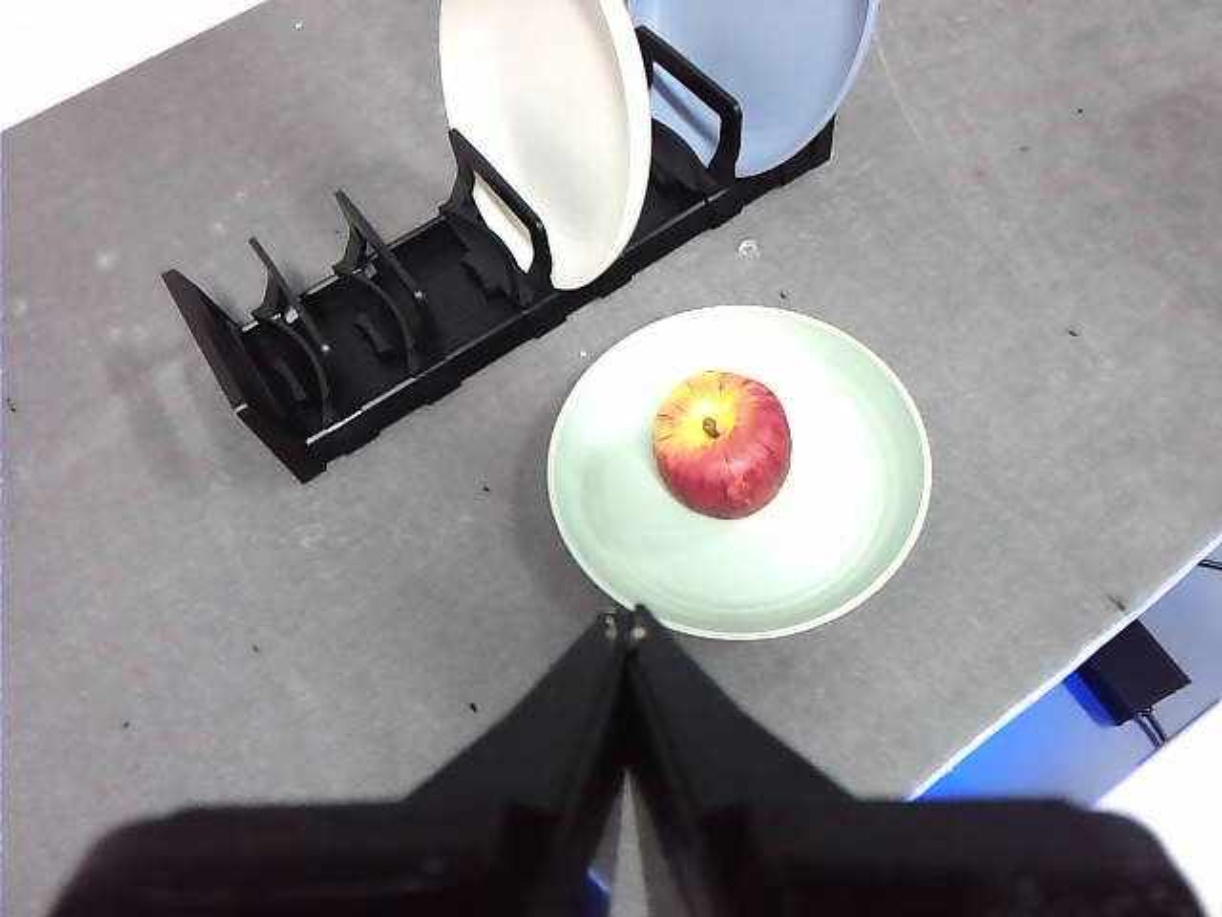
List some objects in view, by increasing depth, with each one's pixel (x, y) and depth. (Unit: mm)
- red apple: [722, 442]; 416 mm
- light green plate: [852, 507]; 456 mm
- white plate: [554, 94]; 504 mm
- white plate: [789, 65]; 514 mm
- black dish rack: [316, 373]; 516 mm

